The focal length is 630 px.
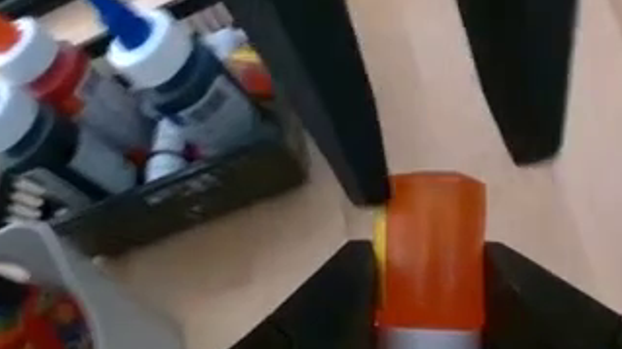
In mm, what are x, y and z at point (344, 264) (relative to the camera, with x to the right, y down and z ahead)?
(5, 13, 95)

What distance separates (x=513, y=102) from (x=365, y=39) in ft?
0.751

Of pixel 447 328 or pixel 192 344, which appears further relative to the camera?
pixel 192 344

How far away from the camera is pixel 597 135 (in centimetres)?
24.4

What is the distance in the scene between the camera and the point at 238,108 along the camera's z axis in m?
0.266

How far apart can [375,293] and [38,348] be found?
0.618 ft

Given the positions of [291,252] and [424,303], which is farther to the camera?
[291,252]

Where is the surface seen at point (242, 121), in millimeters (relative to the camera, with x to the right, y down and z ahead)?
(-28, -22, 268)

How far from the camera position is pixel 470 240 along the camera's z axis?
0.098 metres

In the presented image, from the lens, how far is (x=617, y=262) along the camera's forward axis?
0.218 m

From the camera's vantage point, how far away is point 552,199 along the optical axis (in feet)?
0.786

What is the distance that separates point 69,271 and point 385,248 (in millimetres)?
162

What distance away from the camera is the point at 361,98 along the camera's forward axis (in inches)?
3.66

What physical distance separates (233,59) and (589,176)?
15.8cm

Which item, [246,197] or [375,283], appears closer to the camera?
[375,283]

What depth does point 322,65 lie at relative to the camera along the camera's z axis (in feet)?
0.299

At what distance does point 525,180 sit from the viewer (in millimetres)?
249

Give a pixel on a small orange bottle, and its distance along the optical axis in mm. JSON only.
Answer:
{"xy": [427, 287], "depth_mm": 95}
